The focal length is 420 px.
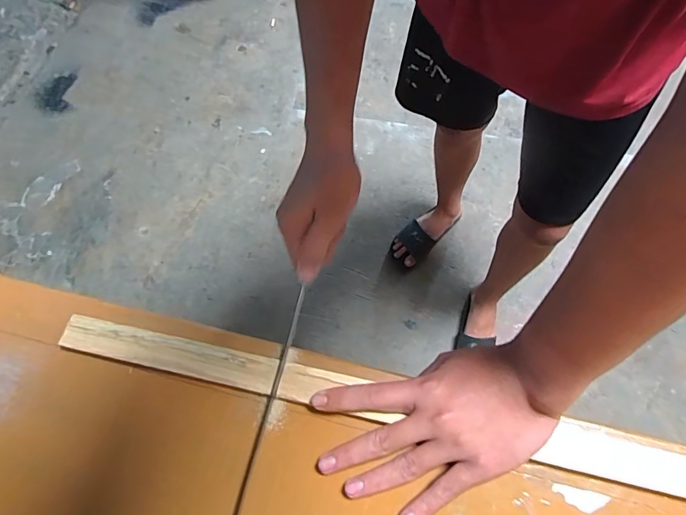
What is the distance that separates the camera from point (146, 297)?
1289 mm

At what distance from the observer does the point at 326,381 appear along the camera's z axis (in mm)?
374

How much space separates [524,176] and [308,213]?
454 mm

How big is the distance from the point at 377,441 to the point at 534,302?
3.072ft

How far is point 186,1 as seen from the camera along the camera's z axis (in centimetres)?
171.0

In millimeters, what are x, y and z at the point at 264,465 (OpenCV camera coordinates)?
(-63, 170, 361)

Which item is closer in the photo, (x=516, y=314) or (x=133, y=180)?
(x=516, y=314)

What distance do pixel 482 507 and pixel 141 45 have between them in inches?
73.87

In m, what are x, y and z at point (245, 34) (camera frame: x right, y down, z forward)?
(-0.372, -0.859, 1.598)

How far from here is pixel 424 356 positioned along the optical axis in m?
1.149

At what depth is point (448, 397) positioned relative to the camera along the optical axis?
0.331 m

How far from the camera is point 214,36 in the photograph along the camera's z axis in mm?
1612

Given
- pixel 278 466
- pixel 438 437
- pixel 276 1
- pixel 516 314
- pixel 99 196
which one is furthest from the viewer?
pixel 276 1

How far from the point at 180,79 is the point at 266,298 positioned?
3.004 ft

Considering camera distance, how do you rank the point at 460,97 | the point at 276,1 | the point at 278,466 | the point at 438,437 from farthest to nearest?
1. the point at 276,1
2. the point at 460,97
3. the point at 278,466
4. the point at 438,437

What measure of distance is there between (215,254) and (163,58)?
0.862m

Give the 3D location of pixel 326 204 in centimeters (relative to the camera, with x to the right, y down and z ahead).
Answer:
(-1.4, -4.9, 38.3)

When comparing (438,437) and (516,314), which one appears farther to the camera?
(516,314)

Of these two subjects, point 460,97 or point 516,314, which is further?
point 516,314

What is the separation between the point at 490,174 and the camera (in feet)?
4.290

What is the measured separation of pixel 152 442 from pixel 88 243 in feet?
3.834

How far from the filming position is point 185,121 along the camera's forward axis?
4.892 feet

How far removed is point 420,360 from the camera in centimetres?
114.7
